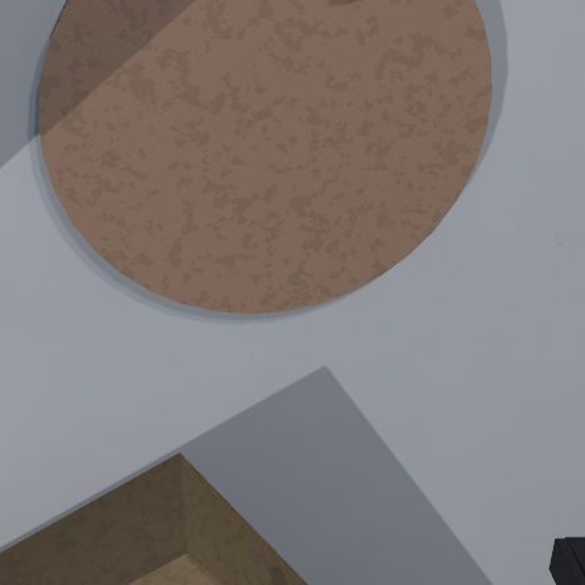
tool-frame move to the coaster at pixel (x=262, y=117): right 0.006 meters, up 0.052 meters, forward 0.079 meters
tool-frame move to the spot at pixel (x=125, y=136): left 0.024 meters, up 0.049 meters, forward 0.076 meters
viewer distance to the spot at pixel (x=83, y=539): 0.238 meters
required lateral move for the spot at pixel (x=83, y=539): left
